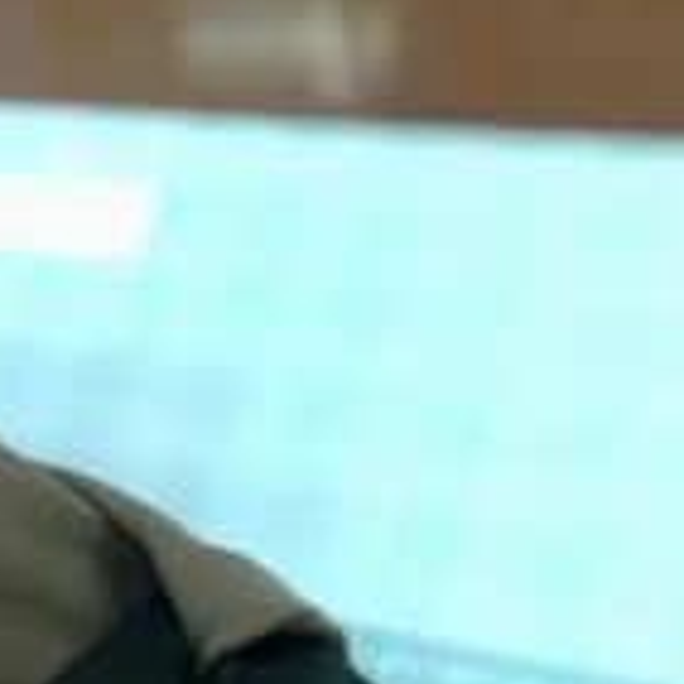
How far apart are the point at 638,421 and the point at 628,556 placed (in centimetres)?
8.4

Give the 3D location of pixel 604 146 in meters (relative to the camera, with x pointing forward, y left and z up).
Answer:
(0.774, -0.173, 0.130)

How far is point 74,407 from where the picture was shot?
71.3cm

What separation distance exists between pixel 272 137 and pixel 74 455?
28.2 centimetres

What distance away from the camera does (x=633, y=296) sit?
71.0 centimetres

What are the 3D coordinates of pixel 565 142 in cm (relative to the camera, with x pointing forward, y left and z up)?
(78.1, -14.9, 13.5)

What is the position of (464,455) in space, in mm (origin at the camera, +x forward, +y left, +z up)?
(664, -72, -67)

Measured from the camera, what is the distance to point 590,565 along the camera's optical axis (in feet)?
2.034

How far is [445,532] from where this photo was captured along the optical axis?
0.638 metres

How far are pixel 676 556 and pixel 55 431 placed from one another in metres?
0.379

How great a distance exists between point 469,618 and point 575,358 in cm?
17.7

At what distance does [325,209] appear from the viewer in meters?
0.777

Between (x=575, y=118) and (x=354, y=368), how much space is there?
0.242 metres

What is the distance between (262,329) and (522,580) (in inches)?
9.15

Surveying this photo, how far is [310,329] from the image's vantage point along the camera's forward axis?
0.724 meters

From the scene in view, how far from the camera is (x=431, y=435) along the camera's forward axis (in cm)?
67.4

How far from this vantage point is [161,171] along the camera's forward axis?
81.3 cm

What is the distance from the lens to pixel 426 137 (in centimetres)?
80.2
